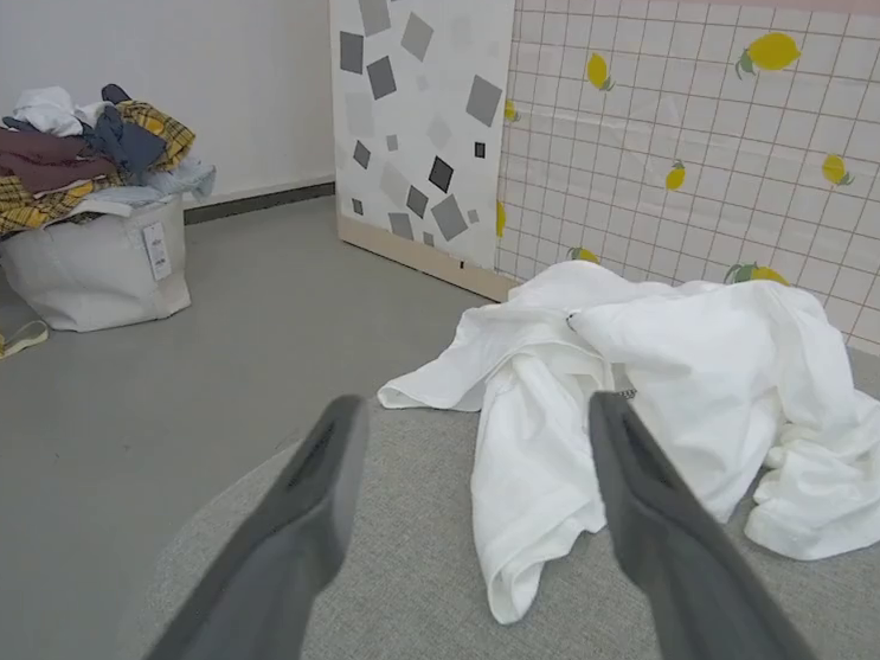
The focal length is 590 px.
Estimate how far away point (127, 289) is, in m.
1.207
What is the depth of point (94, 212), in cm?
110.6
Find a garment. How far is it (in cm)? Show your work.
Position in the image: (49, 159)
Edges: (35, 194), (45, 133)
Size in pixels = sqrt((45 - 35)**2 + (194 - 133)**2) = 62 px
Real size ~ 10.7 cm
Distance = focal length * real size / size in pixels = 590 * 10.7 / 62 = 101.8 cm
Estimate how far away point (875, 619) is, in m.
0.236
